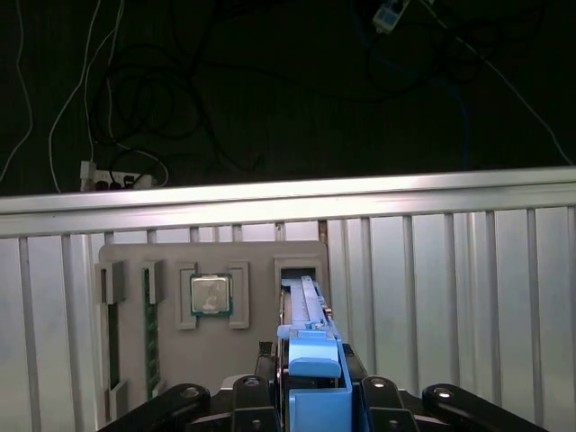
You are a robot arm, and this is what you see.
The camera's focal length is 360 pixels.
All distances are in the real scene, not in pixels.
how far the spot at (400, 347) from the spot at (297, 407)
25.7 cm
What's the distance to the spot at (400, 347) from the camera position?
33.8 cm
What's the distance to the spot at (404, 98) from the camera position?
117.4 cm
